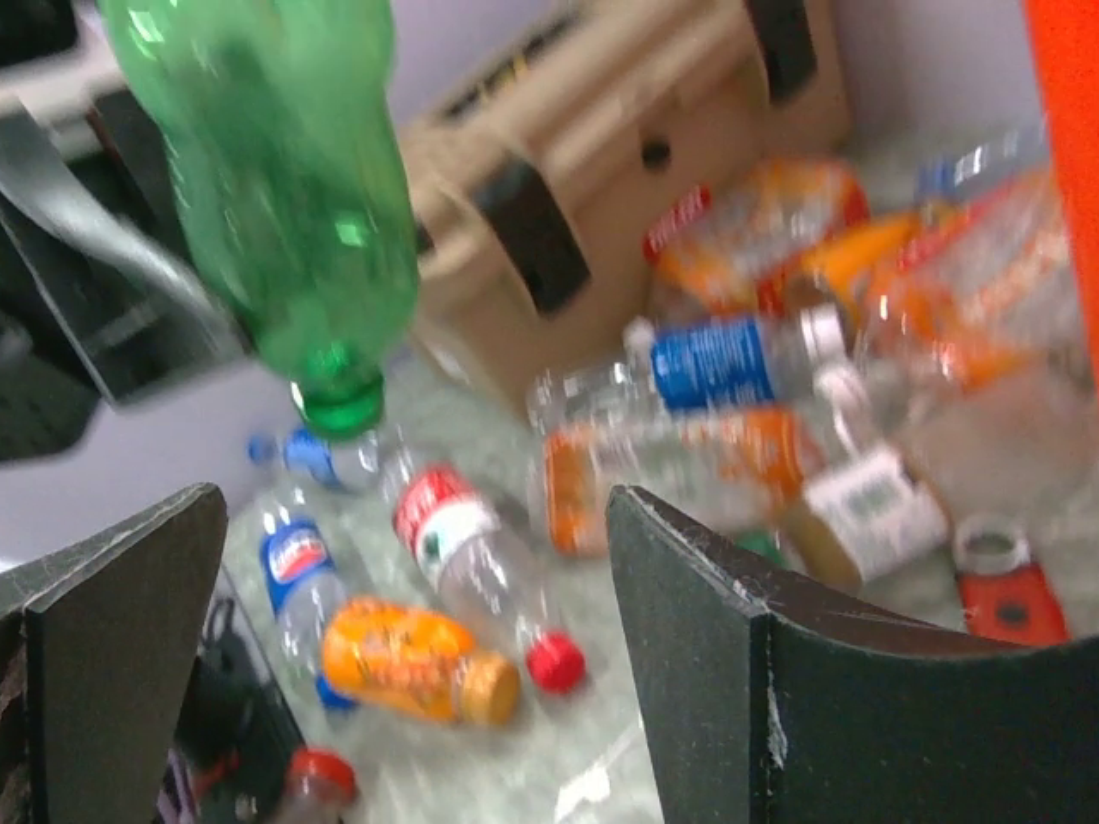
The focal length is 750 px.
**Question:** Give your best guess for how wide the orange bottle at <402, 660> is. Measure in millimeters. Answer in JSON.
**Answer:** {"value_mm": 59}

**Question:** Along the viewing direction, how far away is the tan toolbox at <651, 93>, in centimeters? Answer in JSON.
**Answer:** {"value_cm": 52.3}

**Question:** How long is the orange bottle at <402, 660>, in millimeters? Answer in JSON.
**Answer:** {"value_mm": 124}

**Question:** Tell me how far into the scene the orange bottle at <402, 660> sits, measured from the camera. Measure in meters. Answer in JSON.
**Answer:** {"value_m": 0.439}

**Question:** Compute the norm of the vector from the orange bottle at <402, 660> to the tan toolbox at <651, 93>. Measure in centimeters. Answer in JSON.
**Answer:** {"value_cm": 41.7}

